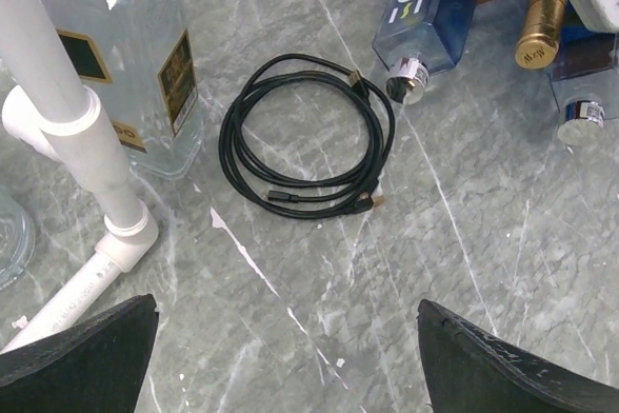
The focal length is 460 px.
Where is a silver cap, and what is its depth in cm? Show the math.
Location: (579, 132)
Opposite edges: (580, 101), (580, 144)
Size in the image = 144 − 101 = 43 px
Actual size ≈ 3.7 cm
Distance from the camera = focal length × actual size ÷ size in the image = 460 × 3.7 ÷ 43 = 39.6 cm
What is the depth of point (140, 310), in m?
0.136
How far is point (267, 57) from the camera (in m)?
0.473
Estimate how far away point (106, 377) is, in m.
0.113
